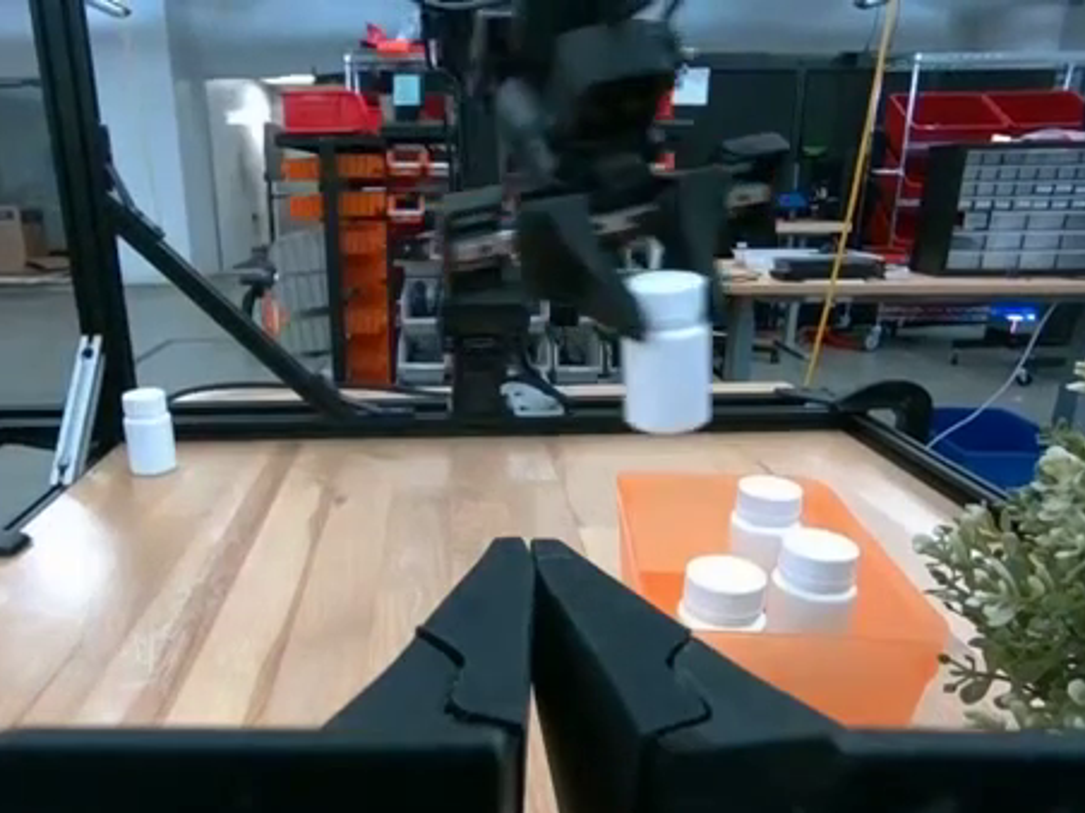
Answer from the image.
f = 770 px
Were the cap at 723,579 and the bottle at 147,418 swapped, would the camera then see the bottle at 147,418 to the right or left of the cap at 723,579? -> right
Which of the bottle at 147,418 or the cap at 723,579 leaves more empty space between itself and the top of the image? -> the cap
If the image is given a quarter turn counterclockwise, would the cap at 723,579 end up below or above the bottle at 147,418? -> above
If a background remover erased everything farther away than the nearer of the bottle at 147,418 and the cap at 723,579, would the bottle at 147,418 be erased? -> yes
